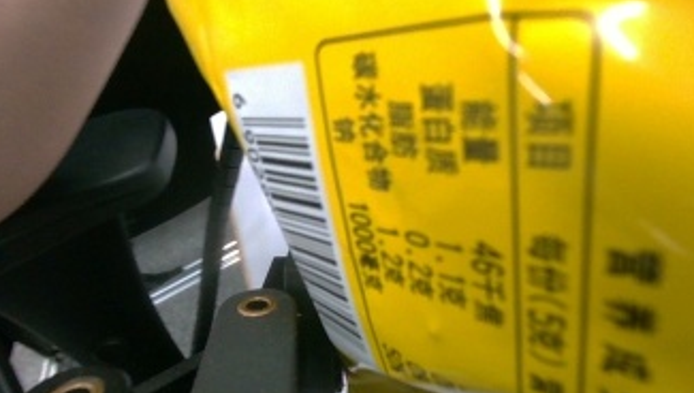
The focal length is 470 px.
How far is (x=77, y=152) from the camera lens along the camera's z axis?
259 mm

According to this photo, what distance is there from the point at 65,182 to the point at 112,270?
3.01 inches

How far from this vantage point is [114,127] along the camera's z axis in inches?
10.83

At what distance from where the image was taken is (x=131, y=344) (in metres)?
0.328

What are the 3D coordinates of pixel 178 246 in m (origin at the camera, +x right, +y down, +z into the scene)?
(-0.507, 0.152, 1.424)

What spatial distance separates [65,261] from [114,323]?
63mm

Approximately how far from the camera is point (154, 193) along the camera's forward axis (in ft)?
0.853

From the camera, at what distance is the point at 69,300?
289mm

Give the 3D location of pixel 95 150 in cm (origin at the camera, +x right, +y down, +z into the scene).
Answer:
(-13.7, -2.5, 26.0)

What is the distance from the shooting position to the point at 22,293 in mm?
272

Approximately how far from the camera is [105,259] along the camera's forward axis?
291 millimetres

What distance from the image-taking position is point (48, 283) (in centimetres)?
27.6

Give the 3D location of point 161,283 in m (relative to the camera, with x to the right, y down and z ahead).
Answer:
(-0.526, 0.247, 1.340)

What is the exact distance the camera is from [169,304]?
4.153 feet

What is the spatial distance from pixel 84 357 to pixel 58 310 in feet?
0.163
